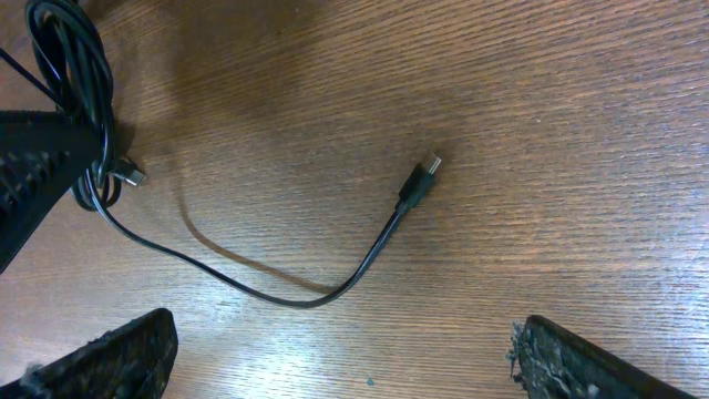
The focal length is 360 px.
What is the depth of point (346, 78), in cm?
15.8
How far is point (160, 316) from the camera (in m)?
0.087
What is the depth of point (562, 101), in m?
0.126
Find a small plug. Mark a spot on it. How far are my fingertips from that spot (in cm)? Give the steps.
Where the fingertips would meet: at (350, 330), depth ≈ 9.5 cm
Small plug: at (419, 182), depth ≈ 15.0 cm
Forward = object depth - fingertip depth = 15.0 - 9.5 = 5.5 cm
Right of the fingertips ≈ 2.8 cm
Down from the fingertips ≈ -4.2 cm
Straight-line distance = √(forward² + right² + down²) = √(5.5² + 2.8² + (-4.2)²) = 7.5 cm
